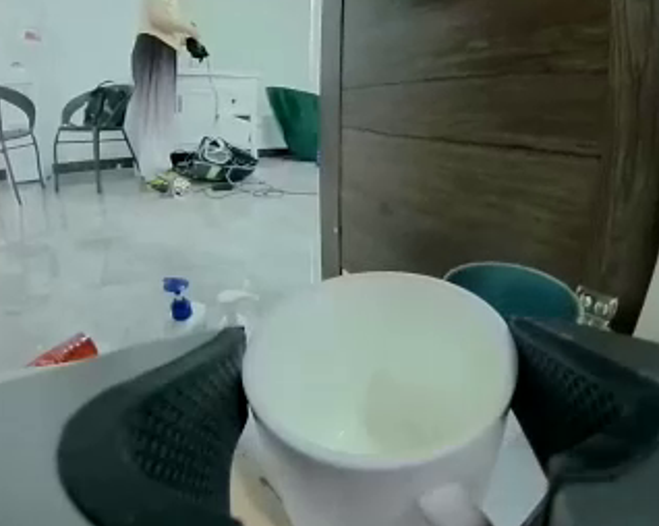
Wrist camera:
farther target (the surface at (307, 27), the surface at (212, 222)): surface at (307, 27)
the surface at (417, 177) camera distance (inches): 12.0
camera-to-surface at (253, 34) distance (inches): 100.7
camera proximity the surface at (380, 3) vs the surface at (340, 228): surface at (380, 3)
Euclidean distance the surface at (212, 222) to the surface at (340, 228) (inches): 37.0
the surface at (537, 268) z distance from camera (inches): 8.2
distance between the surface at (417, 177) and the surface at (537, 268) (inches): 6.0
